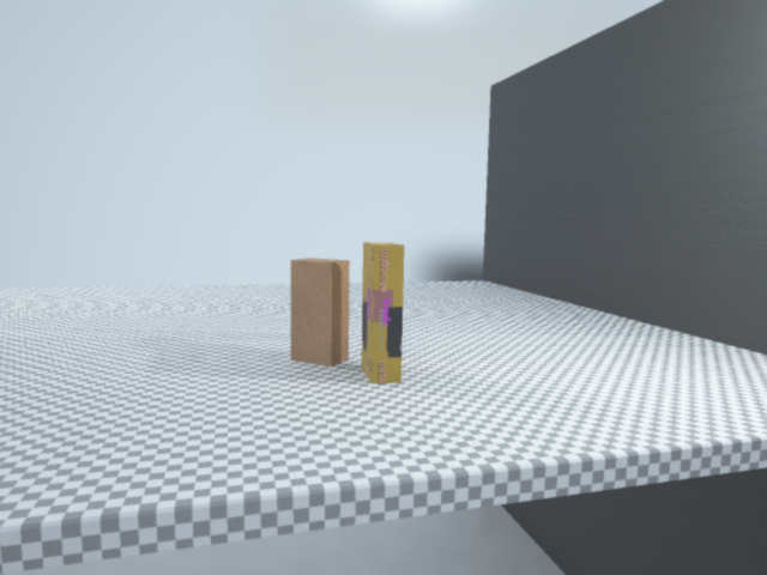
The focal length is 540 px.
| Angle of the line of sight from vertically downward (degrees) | 83 |
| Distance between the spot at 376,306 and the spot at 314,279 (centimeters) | 11.3 |
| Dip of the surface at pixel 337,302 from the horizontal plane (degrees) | 90 |
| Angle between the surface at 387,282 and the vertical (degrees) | 0 |
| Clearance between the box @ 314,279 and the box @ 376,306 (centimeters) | 3.6 |
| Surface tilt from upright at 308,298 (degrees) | 0 |
